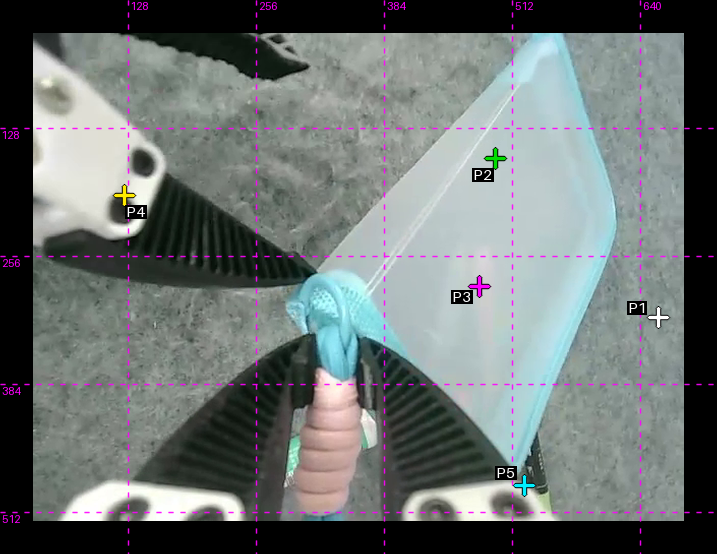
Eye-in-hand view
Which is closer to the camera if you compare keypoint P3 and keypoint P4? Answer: Keypoint P4
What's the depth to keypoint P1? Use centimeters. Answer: 31.0 cm
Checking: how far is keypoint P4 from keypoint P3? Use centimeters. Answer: 19.6 cm
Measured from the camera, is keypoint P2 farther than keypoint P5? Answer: Yes
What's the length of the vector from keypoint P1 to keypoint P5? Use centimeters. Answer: 28.7 cm
